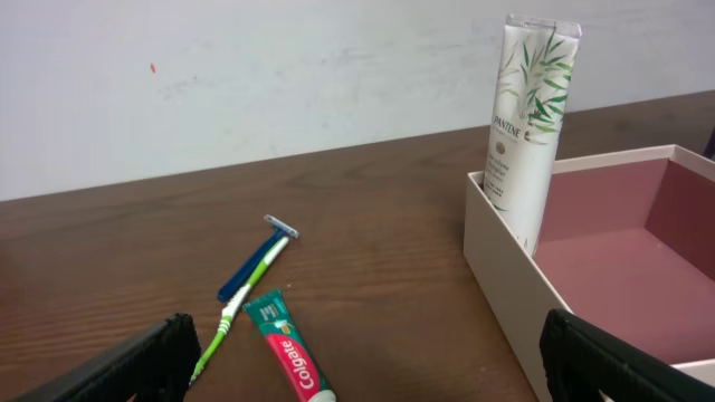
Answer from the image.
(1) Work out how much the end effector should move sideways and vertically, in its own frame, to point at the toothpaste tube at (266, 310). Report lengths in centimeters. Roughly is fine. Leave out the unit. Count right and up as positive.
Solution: -8, -15
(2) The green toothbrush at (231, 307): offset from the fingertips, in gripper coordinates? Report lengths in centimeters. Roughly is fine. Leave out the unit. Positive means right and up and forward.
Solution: -11, -15, 18
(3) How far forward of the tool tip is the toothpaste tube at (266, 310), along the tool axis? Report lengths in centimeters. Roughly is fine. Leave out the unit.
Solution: 17
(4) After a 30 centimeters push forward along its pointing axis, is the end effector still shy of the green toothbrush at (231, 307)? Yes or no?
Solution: no
